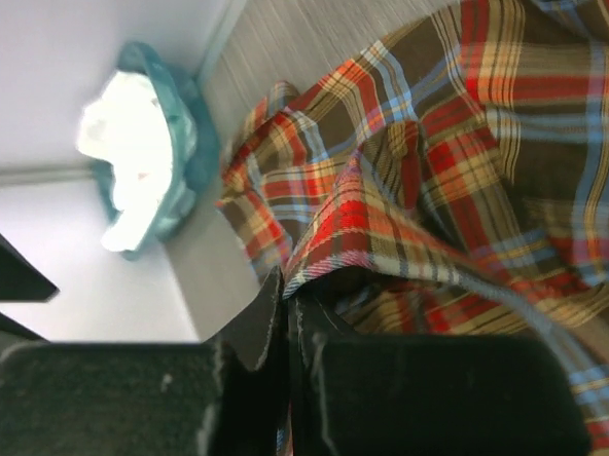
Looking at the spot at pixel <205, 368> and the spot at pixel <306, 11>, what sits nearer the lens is the spot at pixel <205, 368>.
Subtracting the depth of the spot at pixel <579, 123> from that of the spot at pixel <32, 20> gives 0.253 metres.
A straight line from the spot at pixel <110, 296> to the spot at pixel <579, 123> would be 0.744 metres long.
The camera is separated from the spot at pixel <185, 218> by 0.709 metres.
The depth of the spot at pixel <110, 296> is 0.737 metres.
